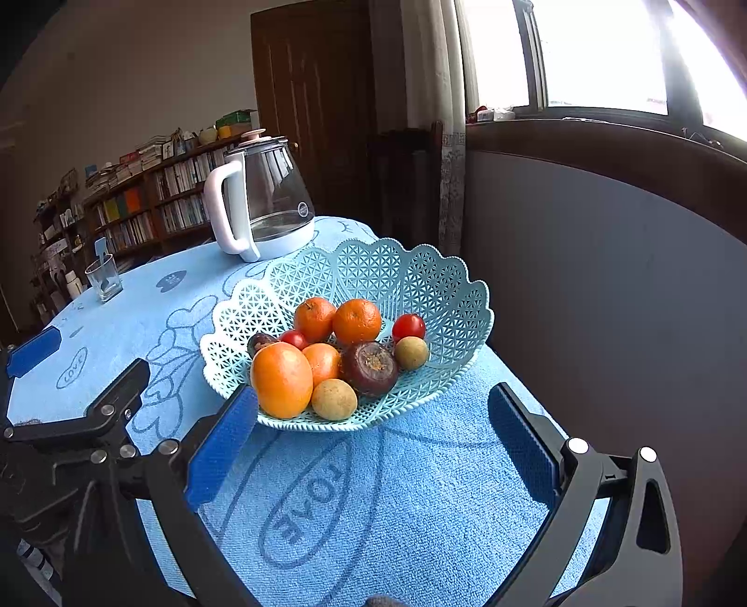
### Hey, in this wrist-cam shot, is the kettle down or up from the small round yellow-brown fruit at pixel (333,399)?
Up

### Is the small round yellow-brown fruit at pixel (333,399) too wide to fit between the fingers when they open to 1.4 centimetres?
Yep

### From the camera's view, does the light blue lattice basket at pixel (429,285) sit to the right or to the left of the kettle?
Right

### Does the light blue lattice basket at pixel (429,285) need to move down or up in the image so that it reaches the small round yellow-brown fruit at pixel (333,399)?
Down

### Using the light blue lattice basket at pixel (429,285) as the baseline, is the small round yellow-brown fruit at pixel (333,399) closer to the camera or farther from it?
Closer

